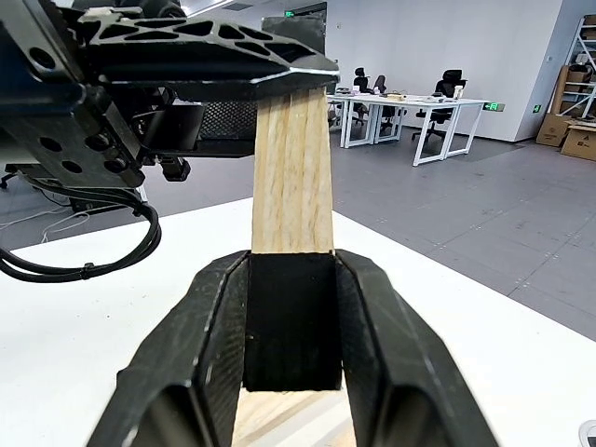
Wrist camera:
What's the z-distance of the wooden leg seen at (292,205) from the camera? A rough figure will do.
About 4 in.
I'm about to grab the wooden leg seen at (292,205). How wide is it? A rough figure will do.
Close to 1 in.
